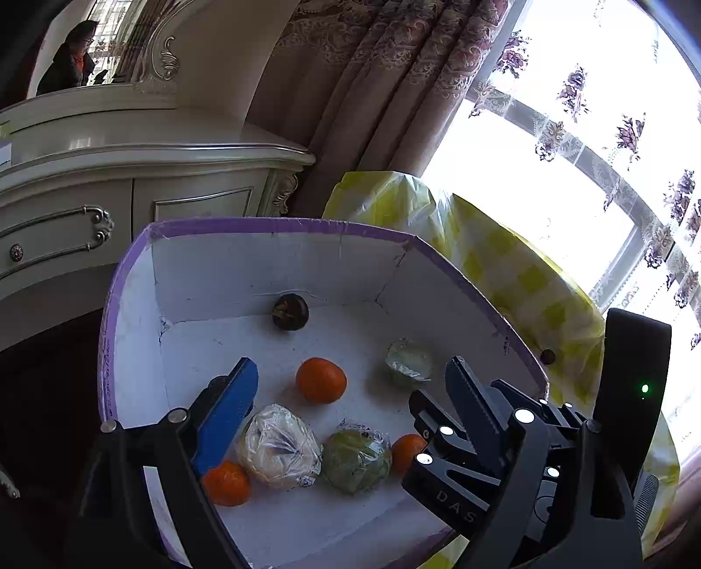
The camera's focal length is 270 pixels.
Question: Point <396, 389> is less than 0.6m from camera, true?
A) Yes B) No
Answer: A

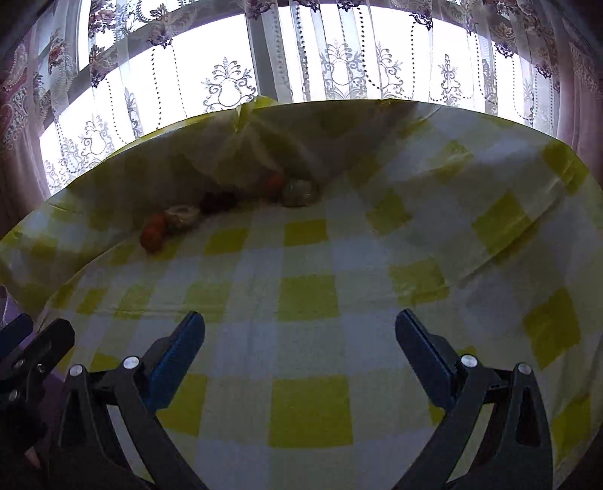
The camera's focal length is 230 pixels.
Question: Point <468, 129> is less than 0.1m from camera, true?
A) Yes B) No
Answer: B

